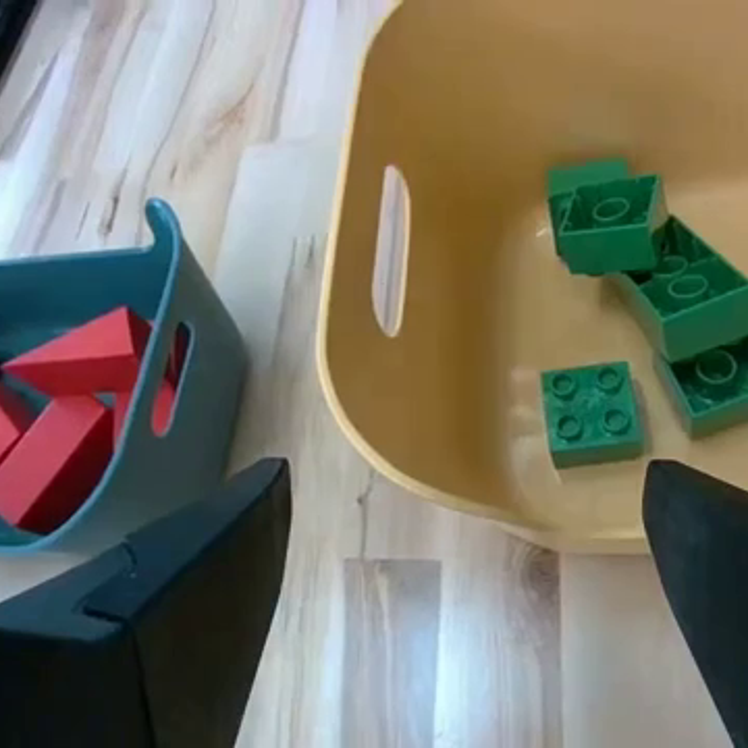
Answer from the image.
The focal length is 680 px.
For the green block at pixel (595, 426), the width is 1.2 in.
